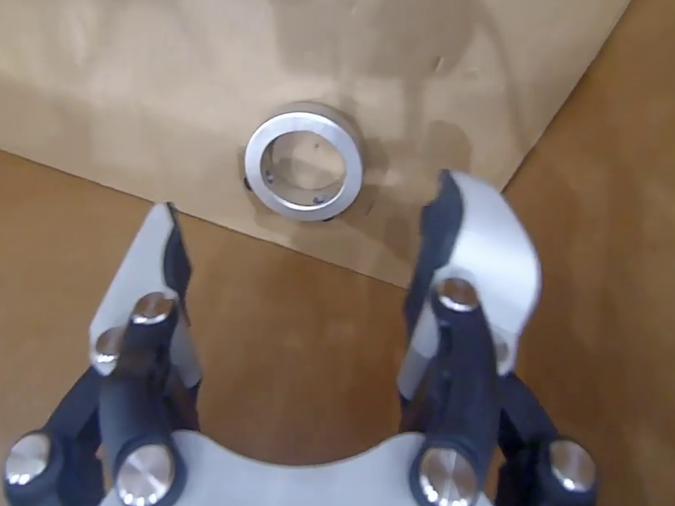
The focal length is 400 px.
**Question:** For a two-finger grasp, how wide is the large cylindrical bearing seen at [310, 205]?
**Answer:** Something like 5.0 centimetres.

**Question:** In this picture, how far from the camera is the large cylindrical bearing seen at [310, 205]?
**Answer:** Maybe 17.6 centimetres.

